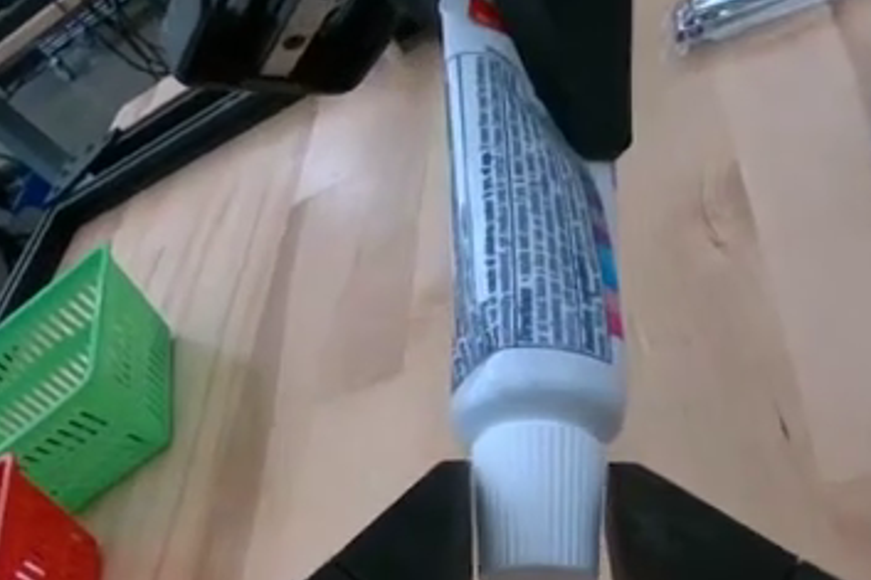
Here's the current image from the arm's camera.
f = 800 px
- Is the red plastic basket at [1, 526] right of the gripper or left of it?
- Pretty sure it's left.
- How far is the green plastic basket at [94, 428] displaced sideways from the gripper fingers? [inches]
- Approximately 7 in left.
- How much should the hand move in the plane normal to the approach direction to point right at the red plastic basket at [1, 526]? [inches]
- You'd move 7 in left and 4 in down.
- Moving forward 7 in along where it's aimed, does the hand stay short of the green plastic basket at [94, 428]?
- Yes.
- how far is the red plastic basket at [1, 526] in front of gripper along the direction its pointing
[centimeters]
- 16 cm or so.
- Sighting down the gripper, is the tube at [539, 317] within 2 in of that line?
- Yes.
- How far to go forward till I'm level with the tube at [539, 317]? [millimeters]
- The tube at [539, 317]: 11 mm.
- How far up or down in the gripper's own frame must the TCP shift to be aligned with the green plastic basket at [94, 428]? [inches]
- Move the gripper 4 in down.
